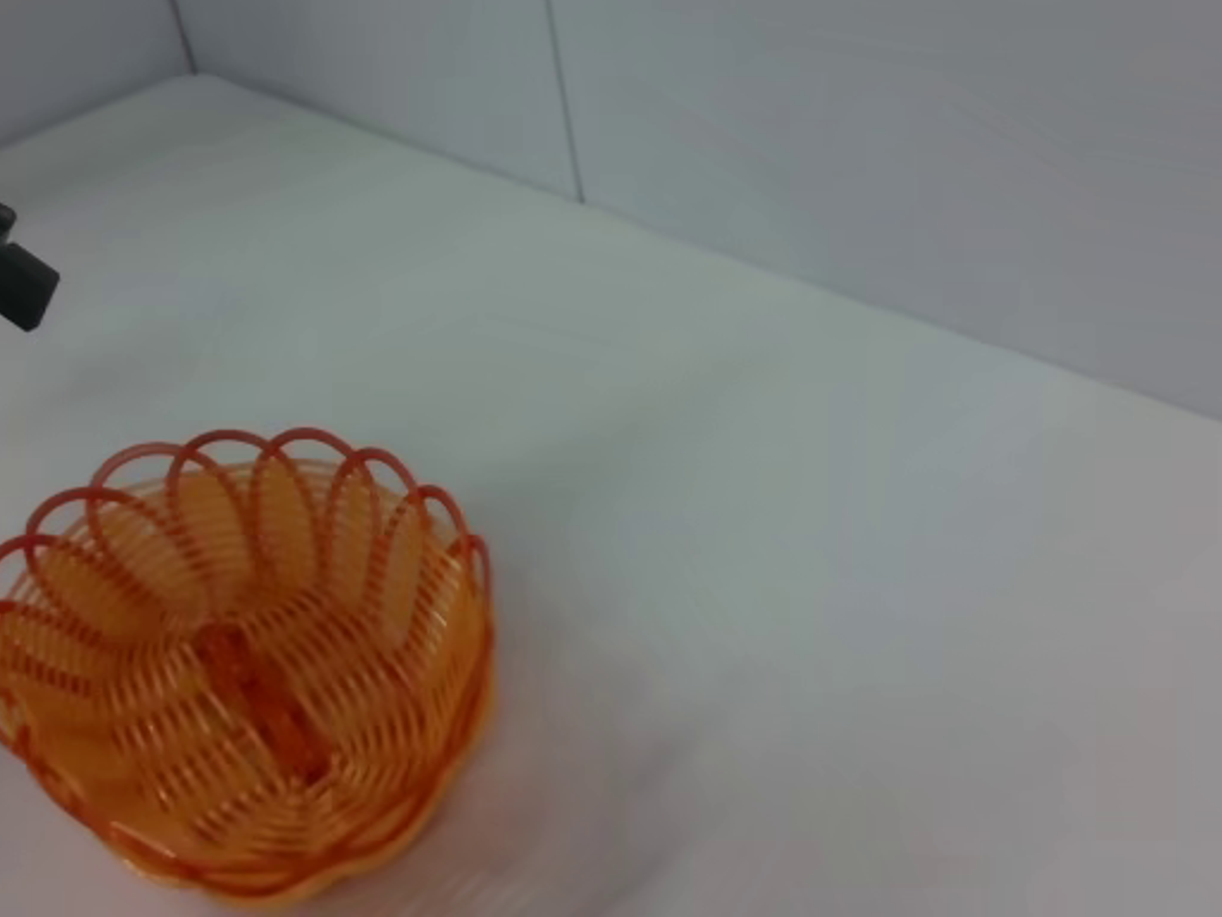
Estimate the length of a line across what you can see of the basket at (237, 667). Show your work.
Real size ≈ 13.0 cm
Edges: (72, 816), (425, 488)
Size in the image = √((425 - 72)² + (816 - 488)²) = 482 px
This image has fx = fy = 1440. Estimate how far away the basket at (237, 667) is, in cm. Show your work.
Depth = focal length × real size / size in the image = 1440 × 13.0 / 482 = 38.8 cm
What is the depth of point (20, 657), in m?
0.409
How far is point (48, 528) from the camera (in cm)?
52.6
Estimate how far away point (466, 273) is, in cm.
63.4
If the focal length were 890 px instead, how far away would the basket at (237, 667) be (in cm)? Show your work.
Depth = focal length × real size / size in the image = 890 × 13.0 / 482 = 24.0 cm
